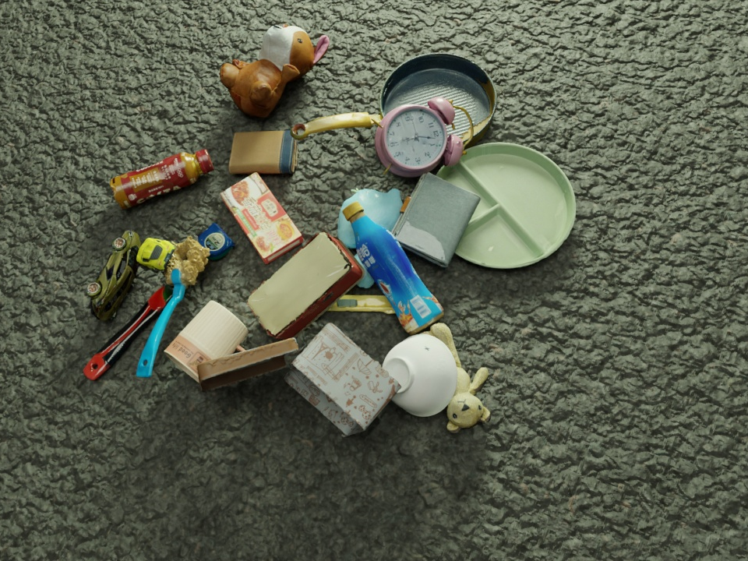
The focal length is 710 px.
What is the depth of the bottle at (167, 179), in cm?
123.6
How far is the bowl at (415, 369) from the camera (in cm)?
100.8
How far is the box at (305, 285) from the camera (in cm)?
108.1
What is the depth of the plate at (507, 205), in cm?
114.8
